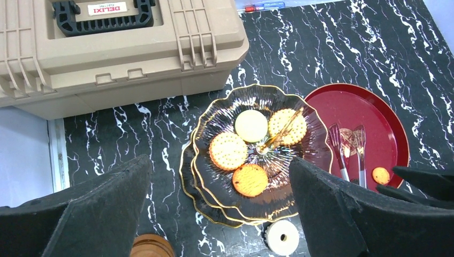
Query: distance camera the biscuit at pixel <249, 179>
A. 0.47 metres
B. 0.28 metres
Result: B
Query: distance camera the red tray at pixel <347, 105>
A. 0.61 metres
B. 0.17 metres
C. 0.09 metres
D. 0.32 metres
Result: A
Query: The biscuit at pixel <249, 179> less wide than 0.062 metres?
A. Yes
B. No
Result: A
